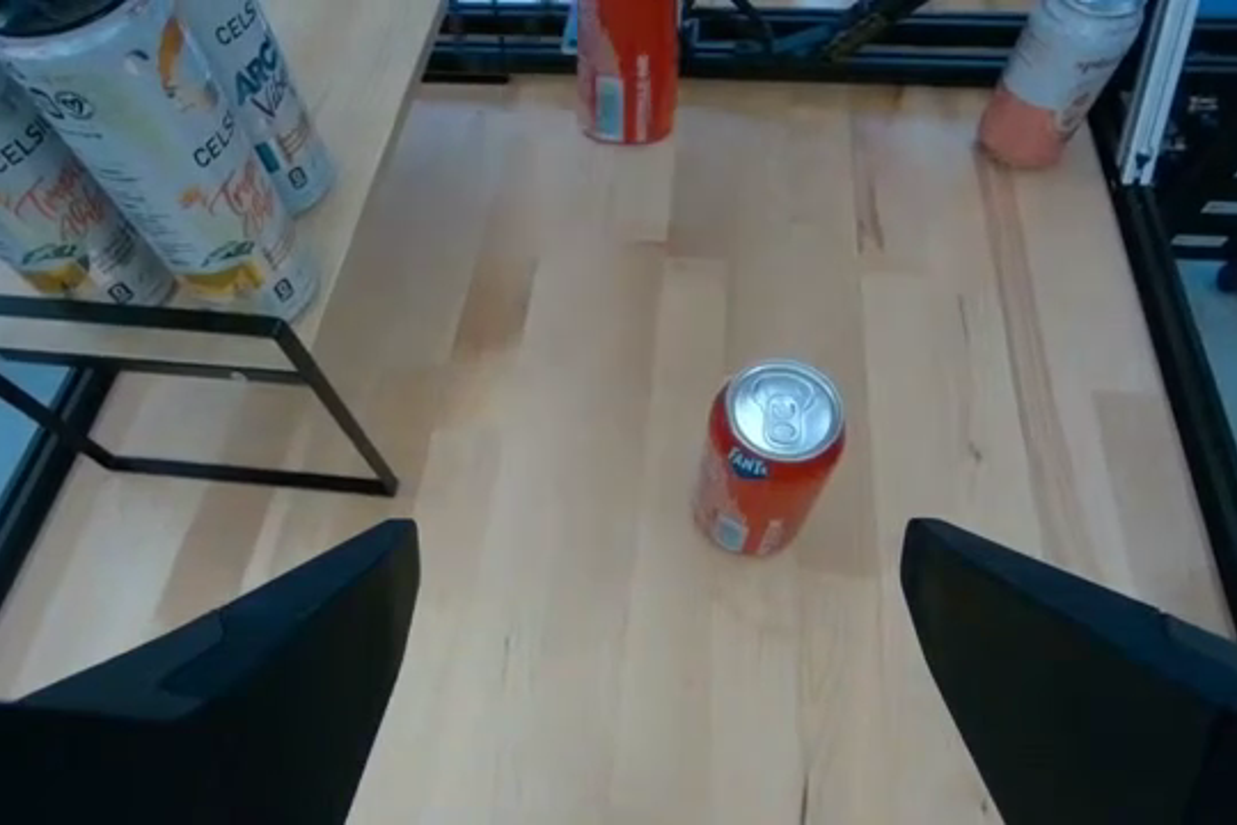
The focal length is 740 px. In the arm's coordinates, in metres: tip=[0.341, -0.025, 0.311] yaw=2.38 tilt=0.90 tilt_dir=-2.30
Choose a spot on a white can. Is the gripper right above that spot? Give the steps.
White can: pixel (106, 60)
Where the gripper would land: (630, 779)
Gap right in the picture ≈ -0.159 m
Gap up in the picture ≈ 0.173 m
Picture right, in the arm's axes = (cos(yaw), sin(yaw)) = (cos(2.38), sin(2.38)) = (-0.724, 0.690)
Picture up, in the arm's axes = (-sin(yaw), cos(yaw)) = (-0.690, -0.724)
Move = gap right * picture right + gap up * picture up = -0.159 * (-0.724, 0.690) + 0.173 * (-0.690, -0.724) = (-0.004, -0.235) m
Target = tip + move = (0.341, -0.025) + (-0.004, -0.235) = (0.337, -0.260) m
Length of the move = sqrt((-0.004)^2 + (-0.235)^2) = 0.235 m
Lined up (within 0.02 m)? 0.235 >= 0.02, so no
